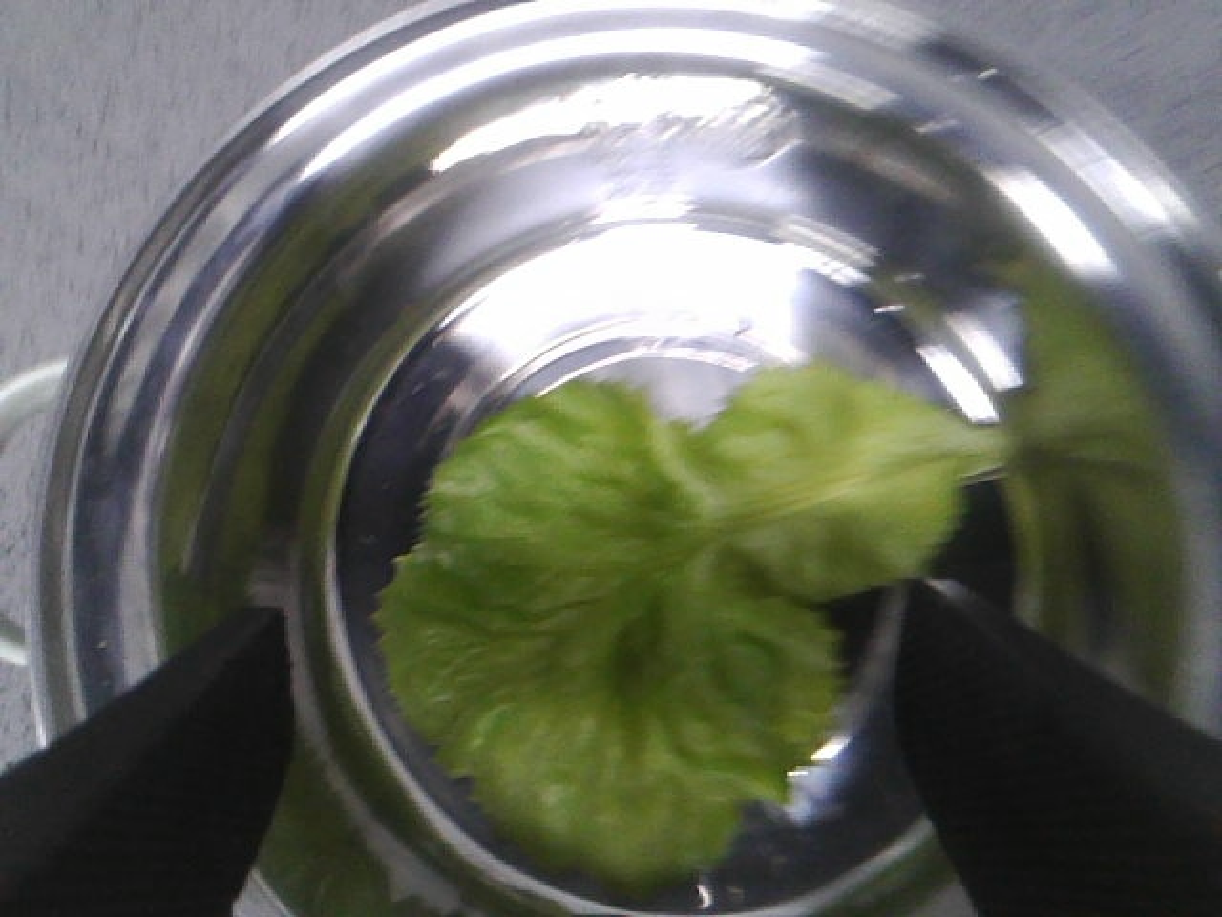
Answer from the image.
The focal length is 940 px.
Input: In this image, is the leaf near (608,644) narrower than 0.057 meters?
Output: no
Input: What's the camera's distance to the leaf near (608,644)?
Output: ~0.243 meters
